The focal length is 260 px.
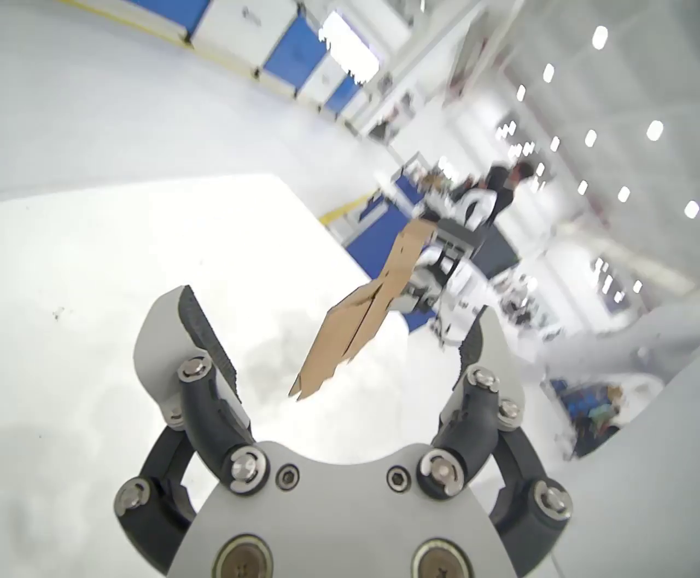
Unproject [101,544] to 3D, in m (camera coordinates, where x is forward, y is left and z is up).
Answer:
(0.164, 0.173, -0.180)

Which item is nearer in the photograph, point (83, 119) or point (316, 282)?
point (316, 282)

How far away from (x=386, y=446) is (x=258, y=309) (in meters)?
0.320

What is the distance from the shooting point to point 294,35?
346.6 centimetres

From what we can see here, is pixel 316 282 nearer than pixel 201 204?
No

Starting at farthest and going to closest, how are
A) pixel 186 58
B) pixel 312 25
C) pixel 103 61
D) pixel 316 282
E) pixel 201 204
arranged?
pixel 312 25
pixel 186 58
pixel 103 61
pixel 316 282
pixel 201 204

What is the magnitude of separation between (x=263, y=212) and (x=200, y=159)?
5.100ft

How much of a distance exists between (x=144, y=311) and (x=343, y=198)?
3.546 meters

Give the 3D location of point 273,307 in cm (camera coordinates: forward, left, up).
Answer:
(43.2, 11.1, -1.9)

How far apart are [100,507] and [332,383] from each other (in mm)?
308

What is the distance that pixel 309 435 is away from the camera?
34.7cm

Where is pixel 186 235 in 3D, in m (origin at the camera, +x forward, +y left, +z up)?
(0.379, 0.228, 0.089)

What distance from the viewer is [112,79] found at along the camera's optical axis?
143.7 centimetres

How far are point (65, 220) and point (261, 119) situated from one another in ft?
10.905

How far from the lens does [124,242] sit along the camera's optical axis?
30.2cm

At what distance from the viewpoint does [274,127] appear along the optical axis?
122.07 inches

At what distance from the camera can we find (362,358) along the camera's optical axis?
1.755ft

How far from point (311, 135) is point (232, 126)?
225.0cm

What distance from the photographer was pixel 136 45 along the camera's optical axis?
182.6cm

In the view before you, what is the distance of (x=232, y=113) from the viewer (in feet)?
8.012

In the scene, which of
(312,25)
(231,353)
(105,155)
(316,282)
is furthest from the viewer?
(312,25)

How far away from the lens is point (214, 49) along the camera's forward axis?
282.4 centimetres

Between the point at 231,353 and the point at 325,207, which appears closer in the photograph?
the point at 231,353
